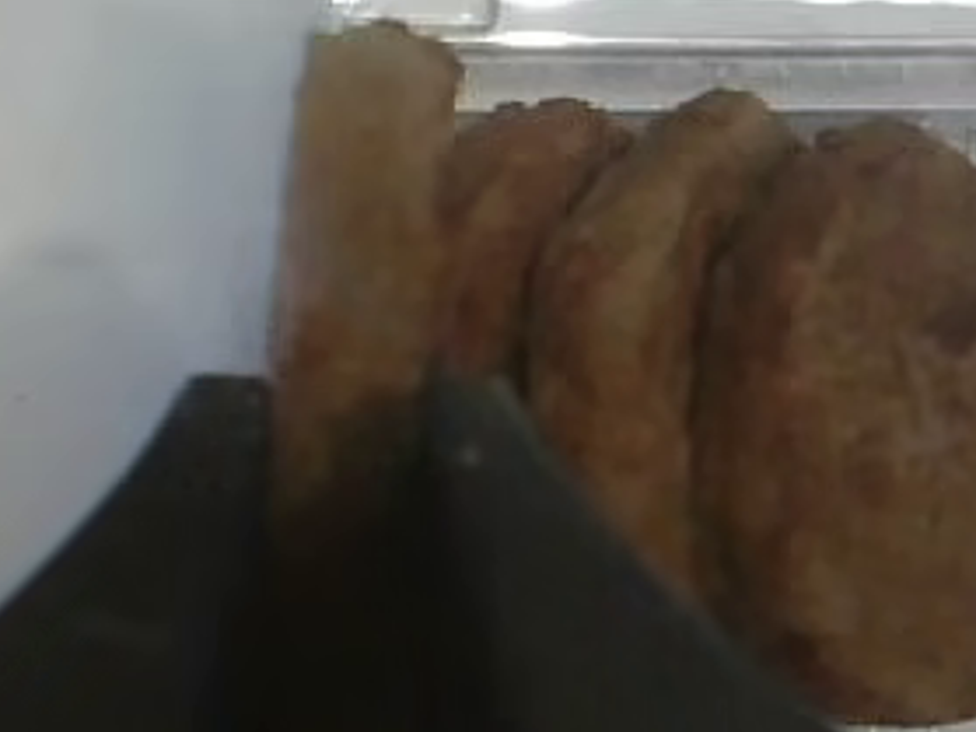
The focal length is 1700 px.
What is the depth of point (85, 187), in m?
0.27
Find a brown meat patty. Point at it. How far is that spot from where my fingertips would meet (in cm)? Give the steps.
Where the fingertips would meet: at (346, 507), depth ≈ 12.2 cm
Brown meat patty: at (890, 411), depth ≈ 22.4 cm
Ahead = object depth − fingertip depth = 22.4 − 12.2 = 10.2 cm
Right of the fingertips ≈ 7.1 cm
Down from the fingertips ≈ 0.8 cm
Straight-line distance = √(ahead² + right² + down²) = √(10.2² + 7.1² + 0.8²) = 12.5 cm
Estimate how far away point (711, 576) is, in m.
0.23
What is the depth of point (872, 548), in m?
0.22
